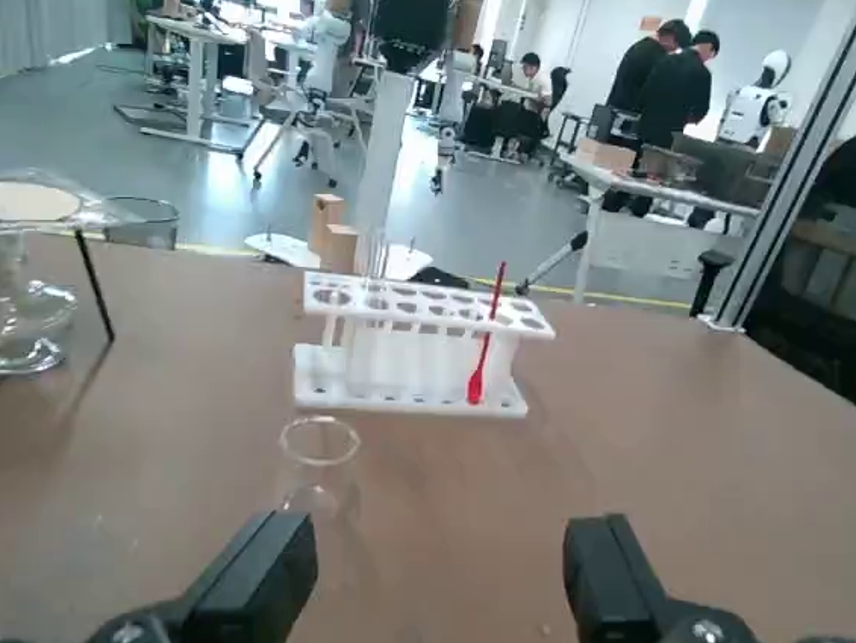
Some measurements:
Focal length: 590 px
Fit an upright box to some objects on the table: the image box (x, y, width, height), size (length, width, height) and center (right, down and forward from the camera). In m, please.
1. clear glass beaker: [277, 416, 85, 175]; [0.092, 0.057, 0.059]; [-0.069, 0.113, 0.381] m

